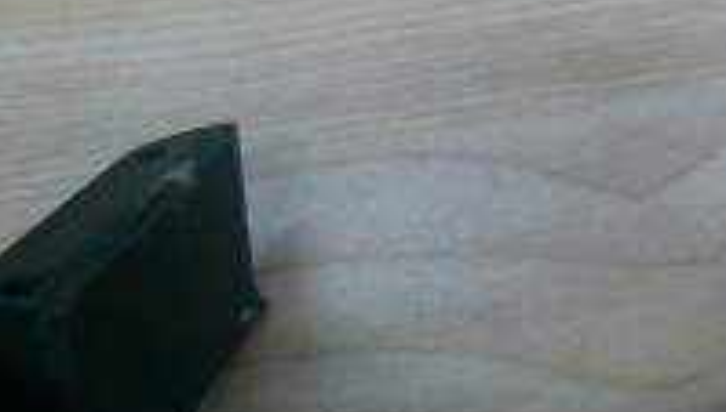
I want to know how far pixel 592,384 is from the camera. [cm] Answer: 9cm
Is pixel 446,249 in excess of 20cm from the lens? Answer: no
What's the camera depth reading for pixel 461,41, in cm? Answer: 11cm
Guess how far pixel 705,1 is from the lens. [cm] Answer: 11cm
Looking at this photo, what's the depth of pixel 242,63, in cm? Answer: 12cm
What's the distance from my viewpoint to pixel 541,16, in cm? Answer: 11cm
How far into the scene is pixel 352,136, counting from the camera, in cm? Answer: 11cm
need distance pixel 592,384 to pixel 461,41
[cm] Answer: 5cm
